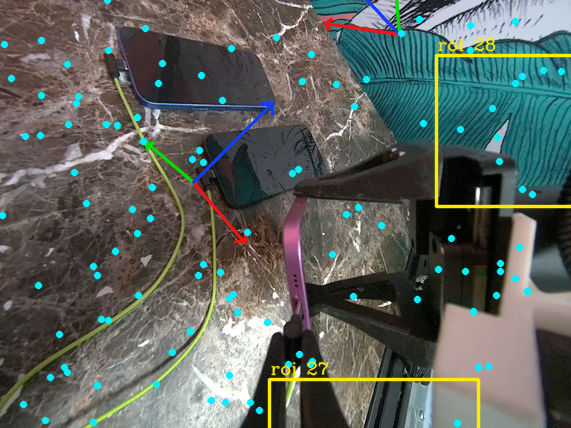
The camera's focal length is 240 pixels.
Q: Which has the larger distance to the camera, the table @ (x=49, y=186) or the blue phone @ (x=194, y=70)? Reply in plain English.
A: The blue phone is the more distant one.
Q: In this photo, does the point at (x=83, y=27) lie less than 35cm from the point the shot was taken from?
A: yes
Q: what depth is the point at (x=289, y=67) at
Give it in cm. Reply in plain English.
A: Roughly 34.1cm.
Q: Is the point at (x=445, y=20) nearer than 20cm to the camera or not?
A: no
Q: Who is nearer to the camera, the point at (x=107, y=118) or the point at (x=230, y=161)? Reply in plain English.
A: That would be the point at (x=107, y=118).
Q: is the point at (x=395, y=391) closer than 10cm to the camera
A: no
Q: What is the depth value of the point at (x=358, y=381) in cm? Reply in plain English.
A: About 25.8cm.
